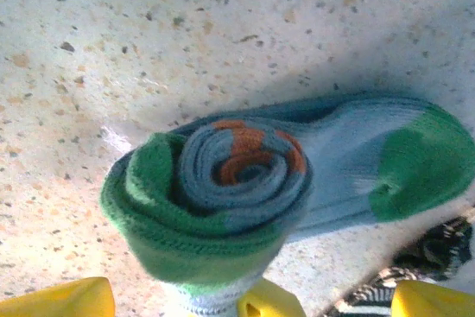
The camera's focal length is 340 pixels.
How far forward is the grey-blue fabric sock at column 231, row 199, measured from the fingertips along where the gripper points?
6 mm
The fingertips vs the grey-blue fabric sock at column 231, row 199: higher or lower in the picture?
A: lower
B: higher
A
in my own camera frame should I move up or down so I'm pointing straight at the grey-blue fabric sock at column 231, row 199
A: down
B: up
B
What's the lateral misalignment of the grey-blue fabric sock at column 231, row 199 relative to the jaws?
Left: 5 mm
